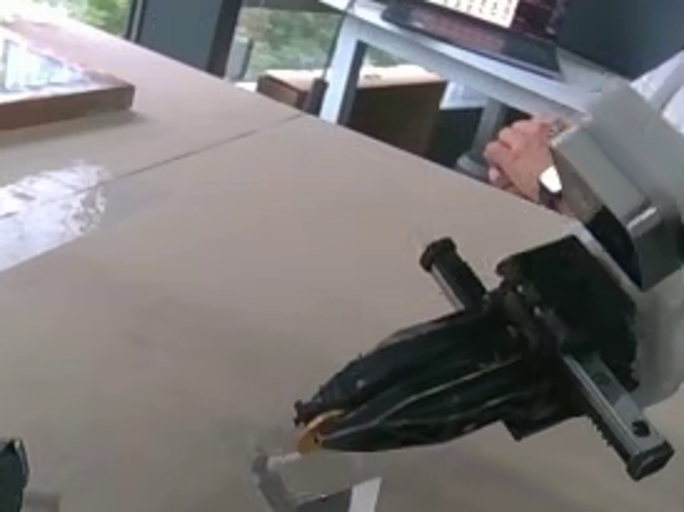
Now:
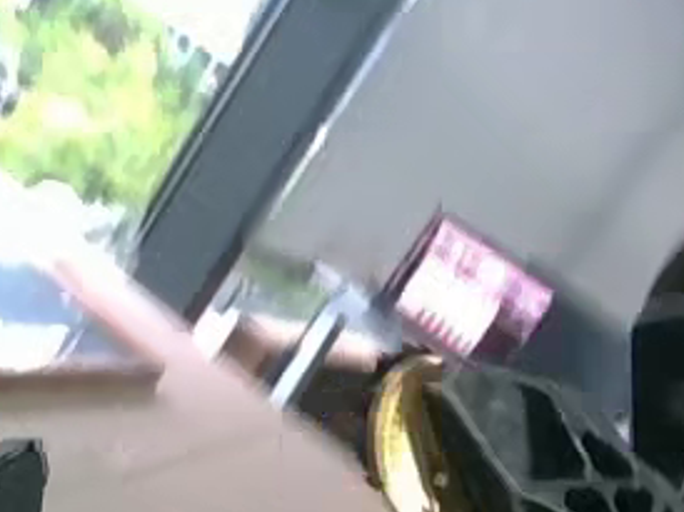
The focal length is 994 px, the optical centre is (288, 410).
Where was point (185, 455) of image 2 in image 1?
[179, 162]
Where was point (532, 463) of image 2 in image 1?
moved
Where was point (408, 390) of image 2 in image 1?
moved
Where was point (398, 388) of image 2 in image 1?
moved
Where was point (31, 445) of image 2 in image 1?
on the gripper
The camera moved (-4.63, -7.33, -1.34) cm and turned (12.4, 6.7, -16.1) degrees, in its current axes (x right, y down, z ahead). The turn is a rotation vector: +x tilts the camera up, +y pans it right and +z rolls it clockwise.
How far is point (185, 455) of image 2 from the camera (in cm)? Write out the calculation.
Same point in image 1: (179, 162)
Lens distortion: small
Corrected for the turn = (179, 162) rotated by (-12.4, -6.7, 16.1) degrees = (109, 341)
Shift in y = 341 - 455 = -114 px
Pixels from centre = 341 - 410 = -69 px
Depth = (focal length * move down - pixels from centre * move ahead) / shift = (994 * (-7.33) - (-69) * (-1.34)) / (-114) = (-7286.02 - 92.46) / (-114) = -7378.48 / (-114) = 64.7 cm
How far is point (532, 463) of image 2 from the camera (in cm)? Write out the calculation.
Same point in image 1: it moved, so can't triangulate
Estimated depth ~ 13.0 cm
